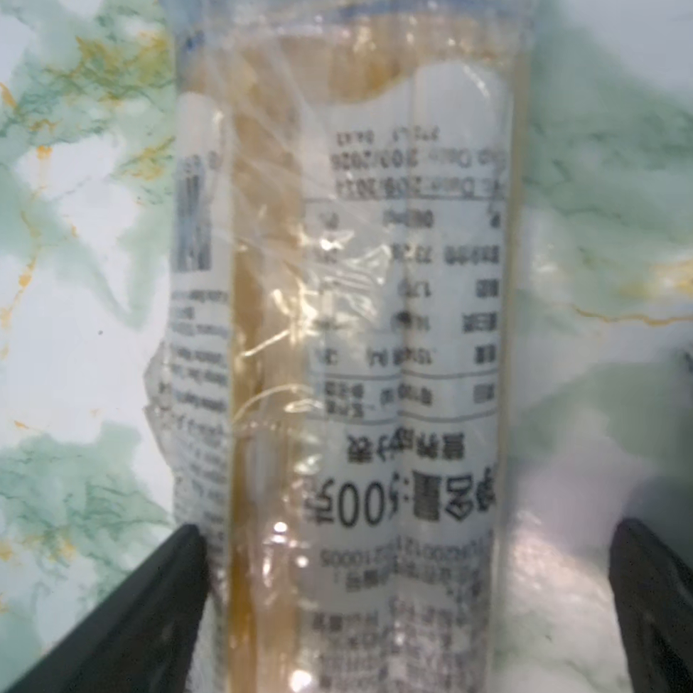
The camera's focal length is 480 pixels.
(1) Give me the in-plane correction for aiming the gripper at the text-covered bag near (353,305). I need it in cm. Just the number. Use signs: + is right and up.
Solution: -0.8, +4.6
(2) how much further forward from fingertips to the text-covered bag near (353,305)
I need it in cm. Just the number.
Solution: 1.0
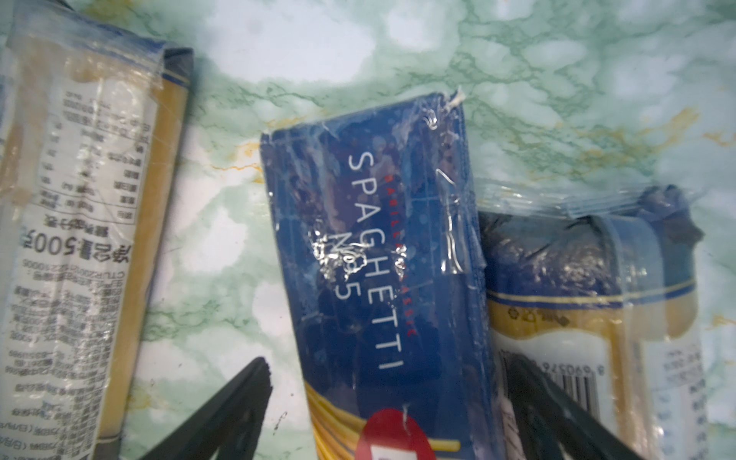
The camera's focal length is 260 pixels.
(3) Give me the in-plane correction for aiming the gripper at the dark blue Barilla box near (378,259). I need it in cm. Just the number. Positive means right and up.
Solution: -0.2, +3.8
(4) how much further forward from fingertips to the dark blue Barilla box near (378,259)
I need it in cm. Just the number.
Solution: 1.1
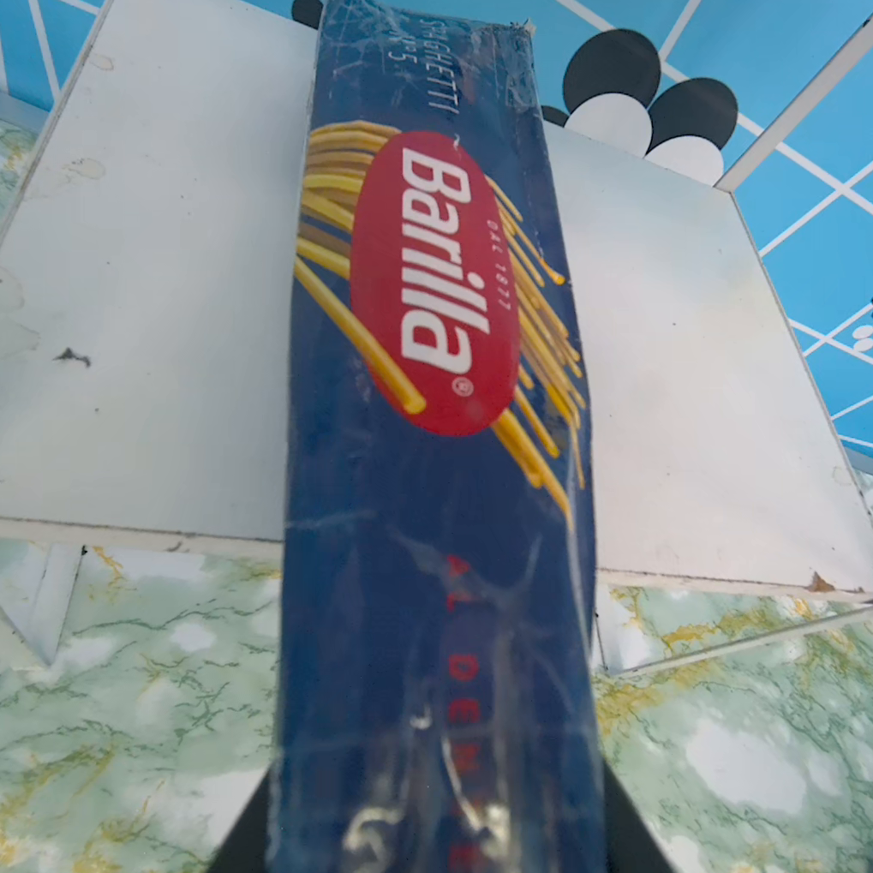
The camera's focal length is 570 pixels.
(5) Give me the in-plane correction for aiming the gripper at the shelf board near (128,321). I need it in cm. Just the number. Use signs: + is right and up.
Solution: -7.3, +4.1
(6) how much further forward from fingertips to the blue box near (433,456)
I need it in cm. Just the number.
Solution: 0.7
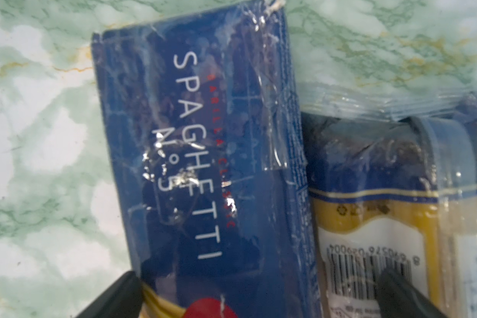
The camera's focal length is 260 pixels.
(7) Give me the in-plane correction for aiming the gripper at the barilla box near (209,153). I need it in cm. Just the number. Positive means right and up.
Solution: -1.6, +4.2
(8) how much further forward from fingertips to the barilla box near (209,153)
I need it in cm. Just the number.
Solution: 1.7
